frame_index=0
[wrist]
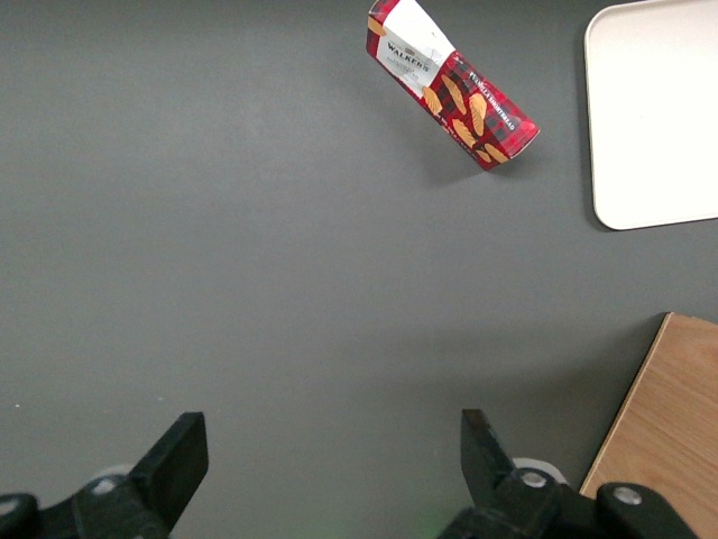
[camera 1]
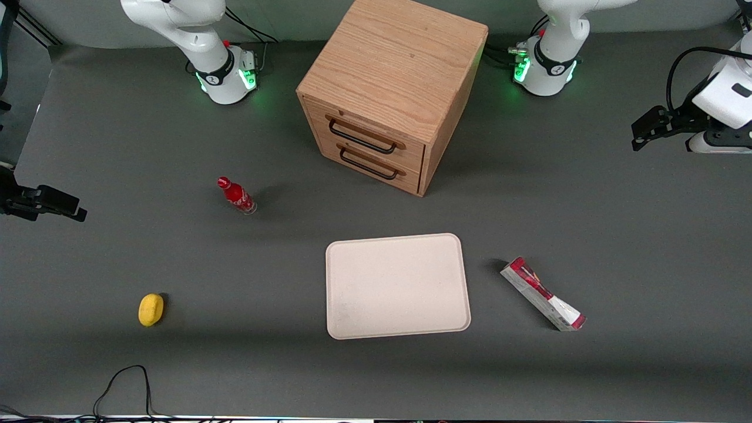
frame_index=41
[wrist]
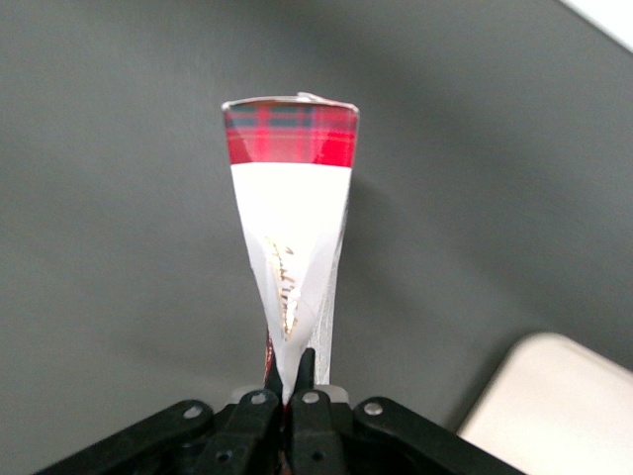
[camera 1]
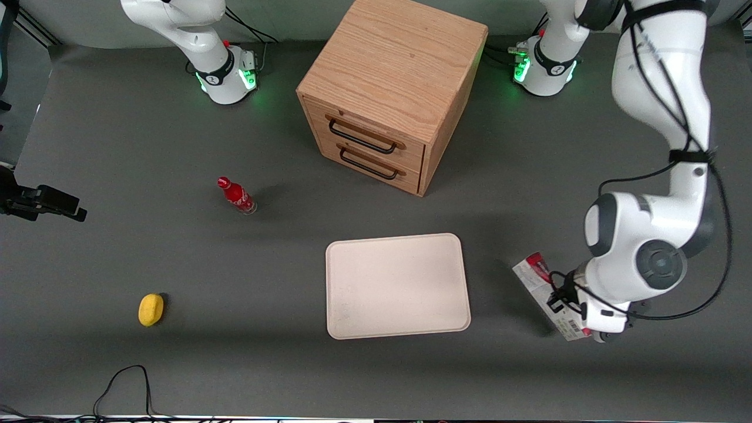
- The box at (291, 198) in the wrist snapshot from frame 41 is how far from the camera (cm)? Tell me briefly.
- 12.6 cm from the camera.
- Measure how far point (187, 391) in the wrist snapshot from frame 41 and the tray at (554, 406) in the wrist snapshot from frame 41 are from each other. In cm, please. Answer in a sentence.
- I get 30.9 cm.
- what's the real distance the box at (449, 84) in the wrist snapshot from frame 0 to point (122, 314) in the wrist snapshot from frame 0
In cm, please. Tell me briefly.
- Around 50.3 cm.
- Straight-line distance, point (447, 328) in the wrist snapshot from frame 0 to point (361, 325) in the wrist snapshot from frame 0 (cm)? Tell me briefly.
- Roughly 11.3 cm in a straight line.
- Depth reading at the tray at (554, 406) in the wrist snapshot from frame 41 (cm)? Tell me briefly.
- 32.4 cm or so.
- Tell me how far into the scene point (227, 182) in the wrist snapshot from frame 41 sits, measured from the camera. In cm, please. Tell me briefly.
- Around 29.2 cm.
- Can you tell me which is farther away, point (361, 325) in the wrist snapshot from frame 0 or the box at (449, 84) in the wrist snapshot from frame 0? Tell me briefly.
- Point (361, 325) in the wrist snapshot from frame 0.
